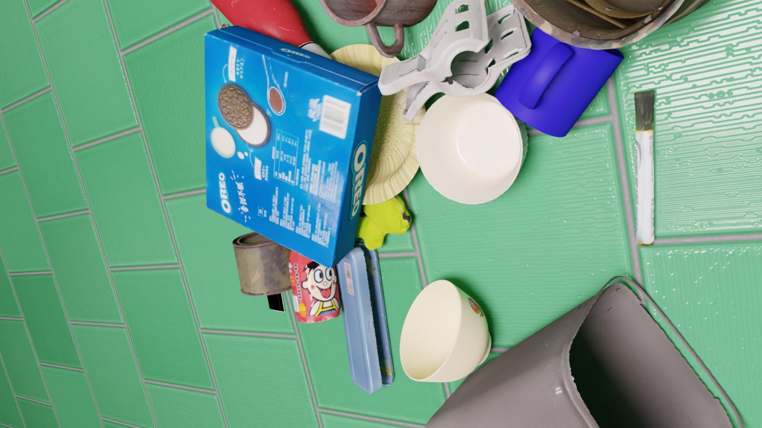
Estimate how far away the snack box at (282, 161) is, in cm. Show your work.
Endpoints: (206, 34), (333, 266)
True span ≈ 30.9 cm
Span in the image = √((333 − 206)² + (266 − 34)²) = 264 px
Focal length ≈ 550 px
Distance = focal length × true span / span in the image = 550 × 30.9 / 264 = 64.4 cm
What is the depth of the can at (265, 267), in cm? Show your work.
Endpoints: (255, 232), (255, 295)
True span ≈ 9.0 cm
Span in the image = 295 − 232 = 63 px
Distance = focal length × true span / span in the image = 550 × 9.0 / 63 = 78.6 cm
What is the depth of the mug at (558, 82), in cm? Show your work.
Endpoints: (613, 49), (558, 137)
True span ≈ 9.3 cm
Span in the image = √((613 − 558)² + (137 − 49)²) = 104 px
Distance = focal length × true span / span in the image = 550 × 9.3 / 104 = 49.2 cm
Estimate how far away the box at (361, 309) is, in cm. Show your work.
Endpoints: (355, 246), (374, 392)
True span ≈ 20.2 cm
Span in the image = √((374 − 355)² + (392 − 246)²) = 147 px
Distance = focal length × true span / span in the image = 550 × 20.2 / 147 = 75.6 cm
